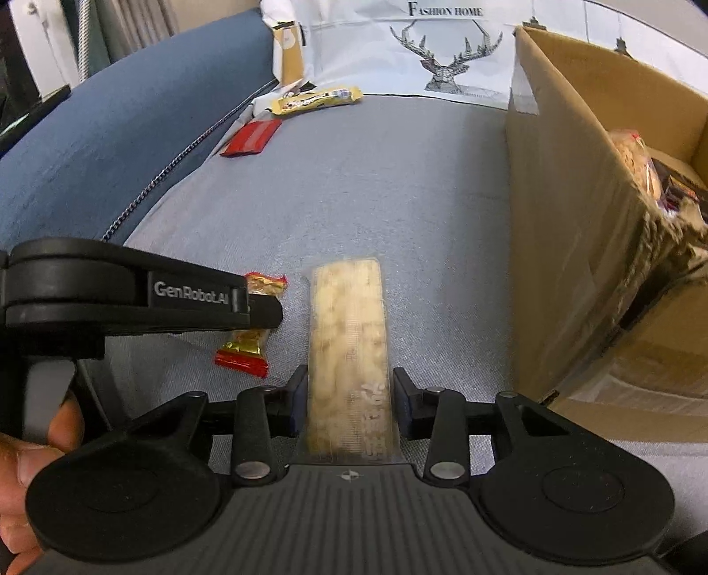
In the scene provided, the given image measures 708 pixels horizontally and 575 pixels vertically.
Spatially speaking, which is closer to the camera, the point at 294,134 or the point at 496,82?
the point at 294,134

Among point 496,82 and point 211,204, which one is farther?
point 496,82

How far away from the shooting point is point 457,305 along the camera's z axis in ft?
0.63

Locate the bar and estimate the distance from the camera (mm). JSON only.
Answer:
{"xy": [348, 345], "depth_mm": 141}

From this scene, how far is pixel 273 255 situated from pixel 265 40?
0.41 metres

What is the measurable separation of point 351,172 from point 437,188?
0.264 ft

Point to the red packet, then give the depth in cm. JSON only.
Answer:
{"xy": [252, 137], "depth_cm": 34.9}

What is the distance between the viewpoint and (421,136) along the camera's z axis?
12.64 inches

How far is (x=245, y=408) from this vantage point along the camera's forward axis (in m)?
0.08

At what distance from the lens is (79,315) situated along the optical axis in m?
0.06

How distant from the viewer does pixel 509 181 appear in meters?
0.27

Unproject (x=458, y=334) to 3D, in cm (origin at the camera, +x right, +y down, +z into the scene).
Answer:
(6.1, 2.1, 18.2)

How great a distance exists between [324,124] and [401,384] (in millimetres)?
346

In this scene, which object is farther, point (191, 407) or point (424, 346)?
point (424, 346)

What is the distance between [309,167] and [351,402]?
245 mm

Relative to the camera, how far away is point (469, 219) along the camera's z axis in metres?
0.24

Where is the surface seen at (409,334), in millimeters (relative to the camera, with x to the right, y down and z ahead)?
(33, 21, 185)

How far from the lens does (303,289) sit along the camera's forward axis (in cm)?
20.7

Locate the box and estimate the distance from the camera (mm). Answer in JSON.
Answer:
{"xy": [575, 212], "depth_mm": 103}

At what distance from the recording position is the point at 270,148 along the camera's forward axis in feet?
1.11

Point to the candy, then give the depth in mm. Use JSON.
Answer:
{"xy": [248, 345], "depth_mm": 170}
